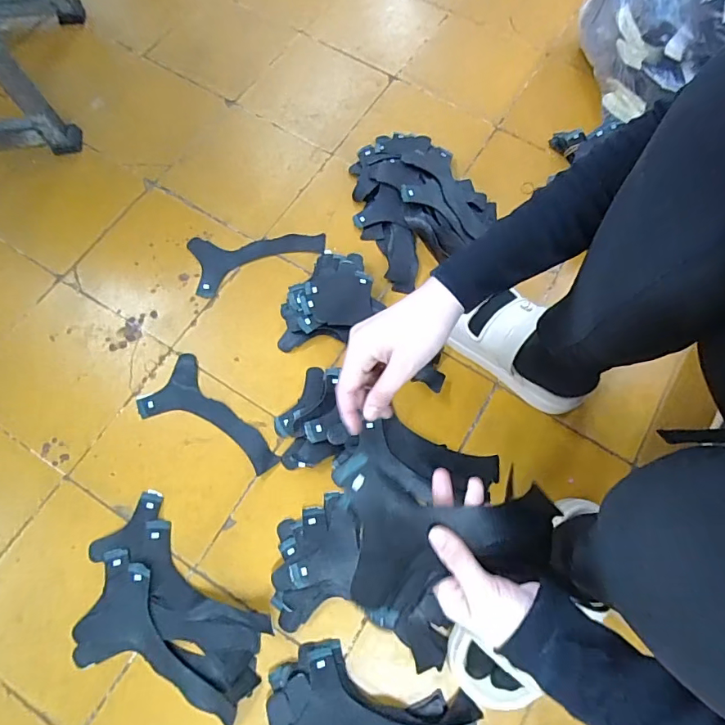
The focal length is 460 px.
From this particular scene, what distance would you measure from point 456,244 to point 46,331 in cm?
58.1

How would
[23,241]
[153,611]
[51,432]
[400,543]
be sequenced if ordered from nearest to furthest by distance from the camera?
[400,543] < [153,611] < [51,432] < [23,241]

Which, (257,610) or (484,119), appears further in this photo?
(484,119)

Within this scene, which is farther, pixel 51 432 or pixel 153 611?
pixel 51 432

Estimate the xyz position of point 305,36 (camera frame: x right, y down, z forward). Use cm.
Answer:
(-10.0, -57.4, 81.5)

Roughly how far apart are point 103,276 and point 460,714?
71.5 cm

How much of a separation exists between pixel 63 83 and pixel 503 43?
2.462 feet

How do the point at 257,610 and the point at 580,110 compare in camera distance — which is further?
the point at 580,110

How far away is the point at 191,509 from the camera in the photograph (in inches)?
22.15

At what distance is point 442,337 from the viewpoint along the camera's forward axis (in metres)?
0.370

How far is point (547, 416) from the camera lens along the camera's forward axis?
0.616m

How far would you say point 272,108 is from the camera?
0.765 meters

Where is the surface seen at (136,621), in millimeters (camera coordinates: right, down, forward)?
(-252, 289, 516)

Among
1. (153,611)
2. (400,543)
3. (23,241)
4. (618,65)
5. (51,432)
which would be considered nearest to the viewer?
(400,543)

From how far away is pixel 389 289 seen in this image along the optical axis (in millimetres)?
666

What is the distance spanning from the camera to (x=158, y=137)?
2.403 ft

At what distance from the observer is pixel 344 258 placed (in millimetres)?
661

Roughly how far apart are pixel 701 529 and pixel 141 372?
60.5 cm

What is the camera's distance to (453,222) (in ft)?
2.238

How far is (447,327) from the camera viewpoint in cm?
37.0

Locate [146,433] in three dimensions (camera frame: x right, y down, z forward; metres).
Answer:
(-0.277, 0.090, 0.591)

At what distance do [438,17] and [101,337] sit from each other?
31.55 inches

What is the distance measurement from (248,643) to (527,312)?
502mm
